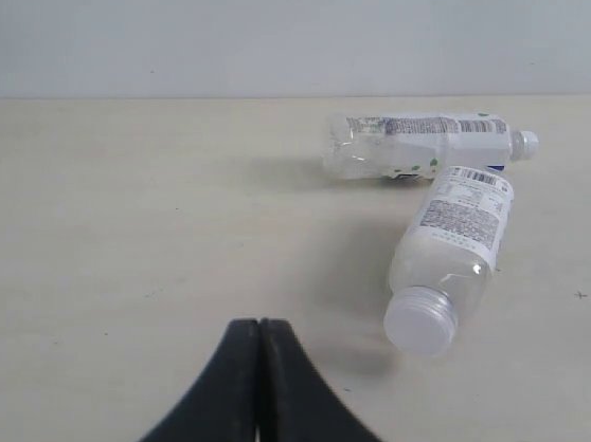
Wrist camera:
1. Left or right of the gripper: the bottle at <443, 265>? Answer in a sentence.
The lateral correction needed for the bottle at <443, 265> is to the right.
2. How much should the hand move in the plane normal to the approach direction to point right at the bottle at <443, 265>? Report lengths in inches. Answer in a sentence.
The alignment correction needed for the bottle at <443, 265> in gripper coordinates is 4.5 inches right and 2.8 inches down.
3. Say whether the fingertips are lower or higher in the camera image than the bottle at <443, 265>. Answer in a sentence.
The fingertips are lower in the camera image.
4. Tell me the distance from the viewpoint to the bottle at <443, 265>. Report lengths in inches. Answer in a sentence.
The bottle at <443, 265> appears at a camera distance of 12.9 inches.
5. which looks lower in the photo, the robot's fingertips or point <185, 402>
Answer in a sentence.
Point <185, 402> is lower in the photo.
